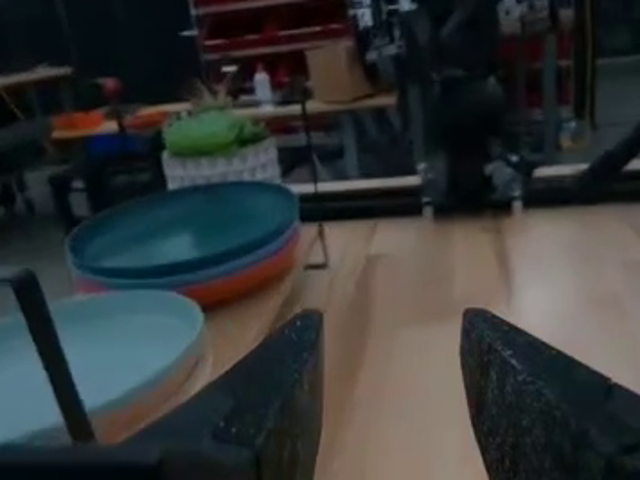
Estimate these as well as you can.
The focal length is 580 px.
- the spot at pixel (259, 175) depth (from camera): 65 cm
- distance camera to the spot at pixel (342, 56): 258 cm
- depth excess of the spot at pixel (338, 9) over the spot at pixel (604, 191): 287 cm
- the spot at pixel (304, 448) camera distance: 8 cm
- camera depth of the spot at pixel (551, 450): 7 cm
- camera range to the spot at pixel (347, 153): 319 cm
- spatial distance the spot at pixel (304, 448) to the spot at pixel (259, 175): 58 cm
